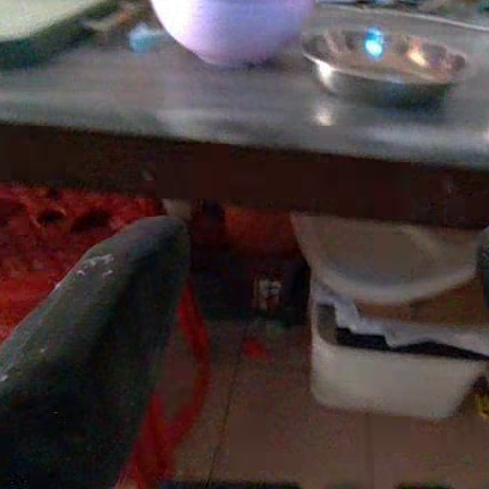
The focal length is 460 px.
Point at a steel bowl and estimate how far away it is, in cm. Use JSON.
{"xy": [376, 66], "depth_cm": 40.1}
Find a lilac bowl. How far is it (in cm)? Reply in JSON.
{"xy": [235, 15], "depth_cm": 35.2}
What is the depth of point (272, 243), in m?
0.96
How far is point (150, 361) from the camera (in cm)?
7.7
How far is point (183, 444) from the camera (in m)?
0.85
